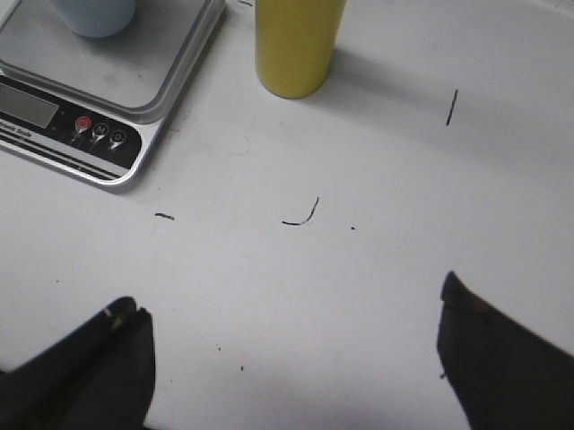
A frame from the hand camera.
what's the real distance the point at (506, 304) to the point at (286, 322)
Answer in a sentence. My estimate is 169 millimetres.
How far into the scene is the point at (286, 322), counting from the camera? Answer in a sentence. The camera is 326 millimetres from the point at (286, 322).
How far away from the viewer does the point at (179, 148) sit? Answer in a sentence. It's 361 millimetres away.
